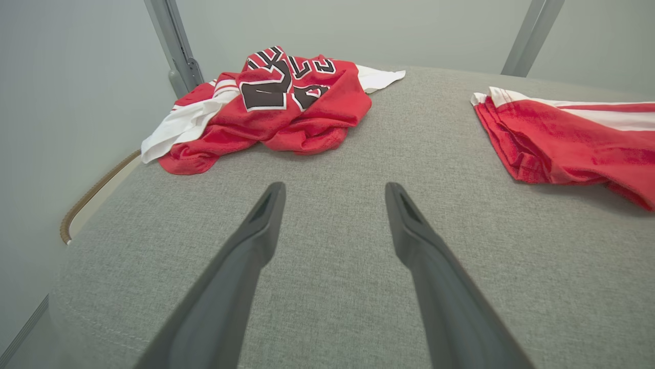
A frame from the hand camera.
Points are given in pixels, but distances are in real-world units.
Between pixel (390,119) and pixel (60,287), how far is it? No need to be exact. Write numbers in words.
Thirty-five centimetres.
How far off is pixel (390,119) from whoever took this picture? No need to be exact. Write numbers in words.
Thirty centimetres.
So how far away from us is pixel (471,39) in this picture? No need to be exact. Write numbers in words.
Sixty-four centimetres.
